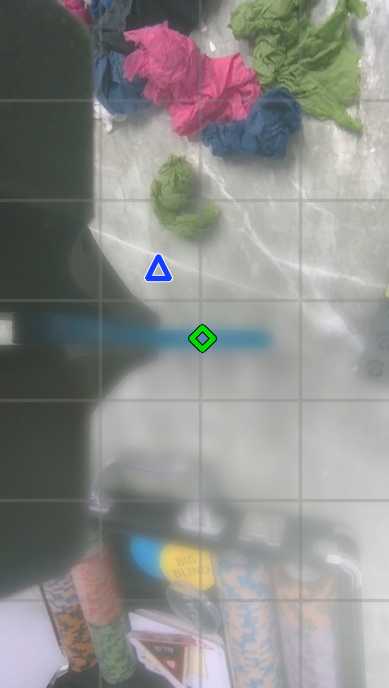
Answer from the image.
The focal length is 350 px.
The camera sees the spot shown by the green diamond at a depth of 14cm.
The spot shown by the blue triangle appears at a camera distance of 24cm.
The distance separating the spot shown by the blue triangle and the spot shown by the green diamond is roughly 11cm.
